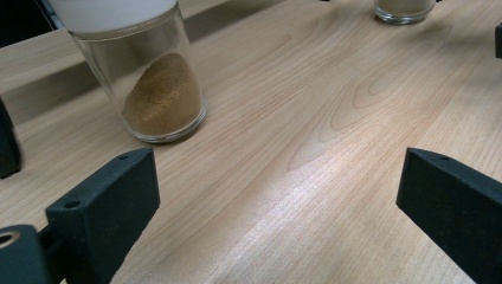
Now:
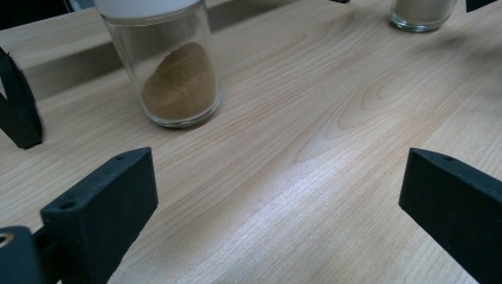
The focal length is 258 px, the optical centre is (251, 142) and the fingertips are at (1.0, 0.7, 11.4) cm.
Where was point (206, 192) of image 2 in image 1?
[197, 209]
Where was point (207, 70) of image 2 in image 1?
[189, 80]
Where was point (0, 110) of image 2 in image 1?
out of view
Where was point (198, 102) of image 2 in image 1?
[182, 114]
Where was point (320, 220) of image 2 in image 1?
[320, 231]
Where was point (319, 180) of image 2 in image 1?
[315, 187]
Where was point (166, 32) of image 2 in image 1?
[141, 44]
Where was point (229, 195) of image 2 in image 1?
[221, 211]
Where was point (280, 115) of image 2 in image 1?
[269, 120]
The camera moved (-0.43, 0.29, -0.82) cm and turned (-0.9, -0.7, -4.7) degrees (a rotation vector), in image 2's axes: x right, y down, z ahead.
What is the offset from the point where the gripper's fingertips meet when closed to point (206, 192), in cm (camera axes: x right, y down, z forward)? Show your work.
Same point in image 1: (197, 209)
Lens distortion: small
Without the rotation = (197, 209) rotated by (0.9, 0.7, 4.7) degrees = (195, 200)
Parallax in x = 195 - 206 = -11 px
Pixels from centre = 195 - 251 = -56 px
Depth = (focal length · move right - pixels from centre · move ahead) / parallax = (258 · (-0.43) - (-56) · (-0.82)) / (-11) = (-110.94 - 45.92) / (-11) = -156.86 / (-11) = 14.3 cm
Right of the camera = (x - centre x) · depth / focal length = (206 - 251) · 14.3 / 258 = -2.5 cm
Down from the camera = (y - centre y) · depth / focal length = (192 - 142) · 14.3 / 258 = 2.8 cm
Offset = (right, down, depth) - fingertips = (-2.5, 2.8, 14.3) - (1.0, 0.7, 11.4) = (-3.5, 2.1, 2.9) cm
Between the fingers? no
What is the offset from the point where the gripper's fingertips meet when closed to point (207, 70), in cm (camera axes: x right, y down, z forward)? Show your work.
Same point in image 1: (189, 80)
Lens distortion: small
Without the rotation = (189, 80) rotated by (0.9, 0.7, 4.7) degrees = (198, 71)
Parallax in x = 198 - 207 = -9 px, too small to triangulate
Depth by eye ≈ 16.2 cm
Right of the camera = (x - centre x) · depth / focal length = (207 - 251) · 16.2 / 258 = -2.8 cm
Down from the camera = (y - centre y) · depth / focal length = (70 - 142) · 16.2 / 258 = -4.5 cm
Offset = (right, down, depth) - fingertips = (-2.8, -4.5, 16.2) - (1.0, 0.7, 11.4) = (-3.8, -5.2, 4.8) cm
Between the fingers? no
